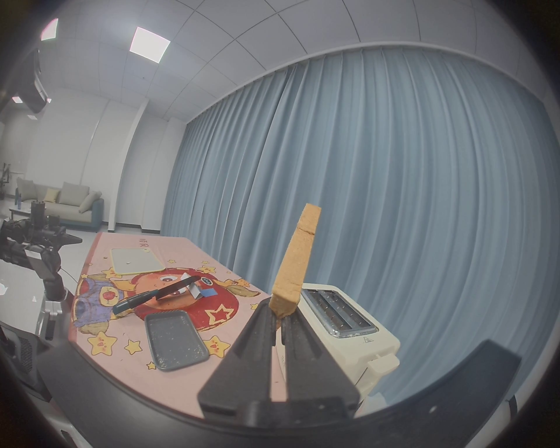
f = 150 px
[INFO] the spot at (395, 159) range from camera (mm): 699
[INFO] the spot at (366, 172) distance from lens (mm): 831
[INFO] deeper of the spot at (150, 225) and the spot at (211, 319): spot at (150, 225)
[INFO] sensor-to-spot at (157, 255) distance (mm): 571
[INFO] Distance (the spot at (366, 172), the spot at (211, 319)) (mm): 1035
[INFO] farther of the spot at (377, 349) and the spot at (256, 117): spot at (256, 117)
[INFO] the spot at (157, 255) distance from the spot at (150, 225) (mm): 3515
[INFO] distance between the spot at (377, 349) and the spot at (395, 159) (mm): 948
